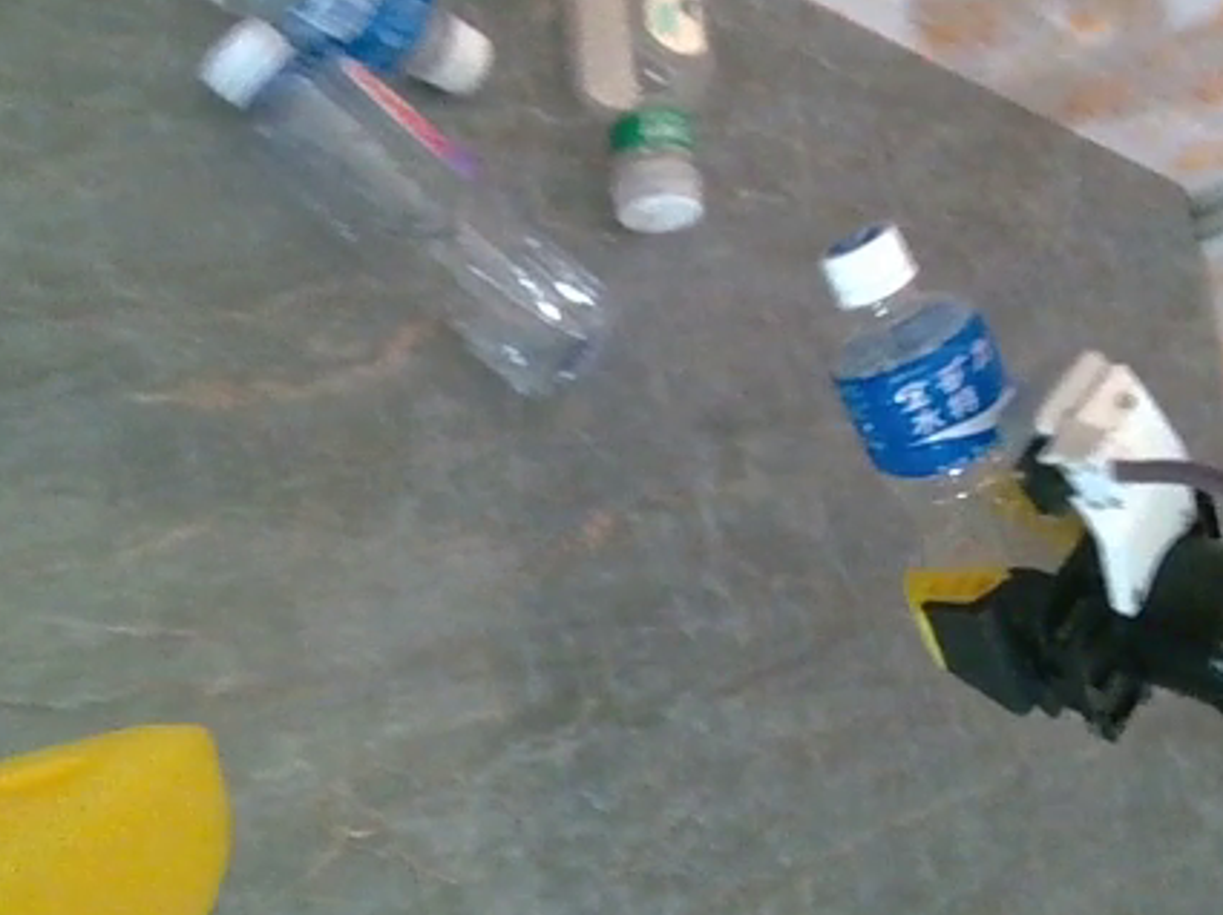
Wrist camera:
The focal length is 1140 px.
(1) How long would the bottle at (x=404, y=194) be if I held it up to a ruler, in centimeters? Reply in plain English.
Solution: It measures roughly 18.4 centimeters.
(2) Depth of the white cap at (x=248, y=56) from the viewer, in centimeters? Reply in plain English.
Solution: The depth is 41.0 centimeters.
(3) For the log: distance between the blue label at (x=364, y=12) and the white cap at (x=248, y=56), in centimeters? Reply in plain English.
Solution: 4.6 centimeters or so.
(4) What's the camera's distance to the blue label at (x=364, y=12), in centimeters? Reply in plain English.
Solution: Maybe 43.2 centimeters.
